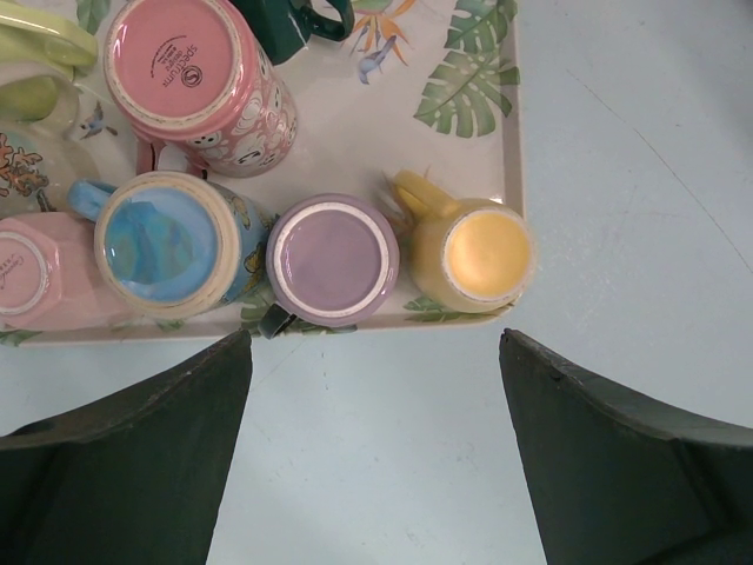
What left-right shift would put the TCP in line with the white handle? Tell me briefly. I'd say 236 millimeters left.
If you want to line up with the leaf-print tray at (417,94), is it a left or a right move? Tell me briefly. I'd say right.
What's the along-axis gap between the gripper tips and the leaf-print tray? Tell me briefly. The leaf-print tray: 265 millimeters.
